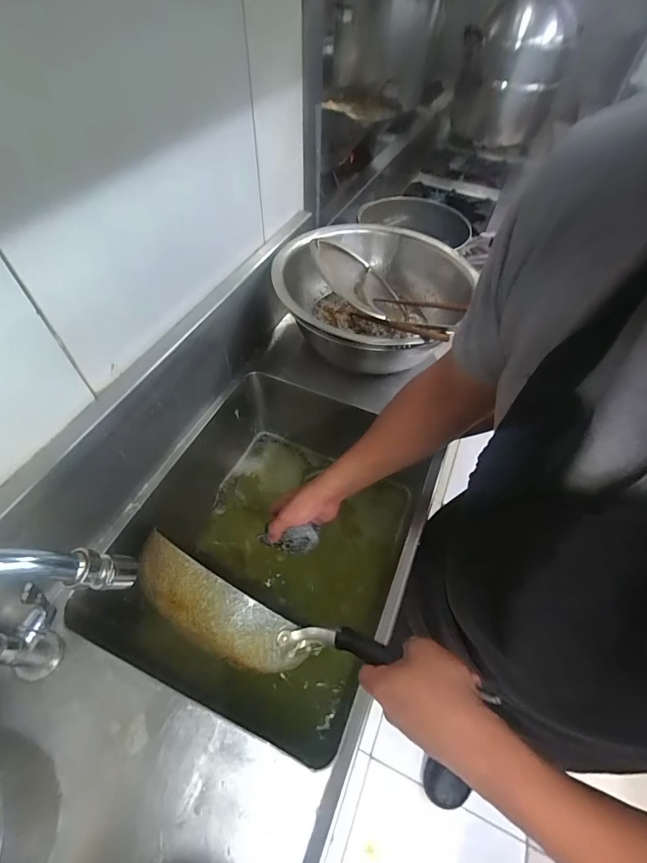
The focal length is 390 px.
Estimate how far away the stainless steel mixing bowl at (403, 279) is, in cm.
69.2
